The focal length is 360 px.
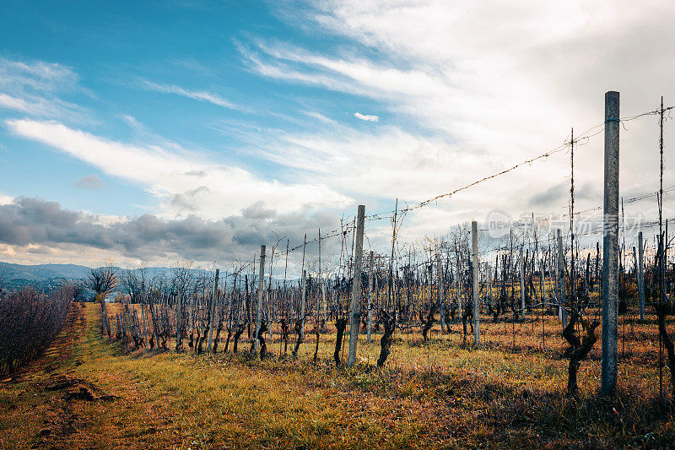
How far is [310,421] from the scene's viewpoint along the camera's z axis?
739cm

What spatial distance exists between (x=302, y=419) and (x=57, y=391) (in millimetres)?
11961

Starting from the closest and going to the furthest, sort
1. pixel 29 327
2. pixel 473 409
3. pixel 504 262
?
pixel 473 409 → pixel 29 327 → pixel 504 262

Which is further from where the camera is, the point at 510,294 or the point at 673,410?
the point at 510,294

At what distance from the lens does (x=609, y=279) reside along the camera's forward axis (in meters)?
6.32

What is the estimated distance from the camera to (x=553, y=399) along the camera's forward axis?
7.00m

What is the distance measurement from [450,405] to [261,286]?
39.0 feet

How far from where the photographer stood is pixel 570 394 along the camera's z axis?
23.2 feet

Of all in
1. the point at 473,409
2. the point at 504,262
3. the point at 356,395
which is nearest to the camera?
the point at 473,409

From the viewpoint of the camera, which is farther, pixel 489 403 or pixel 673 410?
pixel 489 403

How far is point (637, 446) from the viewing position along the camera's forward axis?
4996mm

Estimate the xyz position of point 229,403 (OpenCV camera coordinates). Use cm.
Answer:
(-283, 468, 941)

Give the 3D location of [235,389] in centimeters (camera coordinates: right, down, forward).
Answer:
(-304, 492, 1072)

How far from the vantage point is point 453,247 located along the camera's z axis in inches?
1113

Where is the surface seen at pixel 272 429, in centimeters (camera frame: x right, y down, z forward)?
(-136, 425, 746)

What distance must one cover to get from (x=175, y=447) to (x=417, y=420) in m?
4.86

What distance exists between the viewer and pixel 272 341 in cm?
2505

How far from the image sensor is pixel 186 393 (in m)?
11.0

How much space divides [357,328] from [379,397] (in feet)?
11.0

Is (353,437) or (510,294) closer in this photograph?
(353,437)

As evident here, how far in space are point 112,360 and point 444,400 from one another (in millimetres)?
24779

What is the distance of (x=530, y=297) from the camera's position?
31.9 meters

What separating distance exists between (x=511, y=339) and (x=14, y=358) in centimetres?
2837
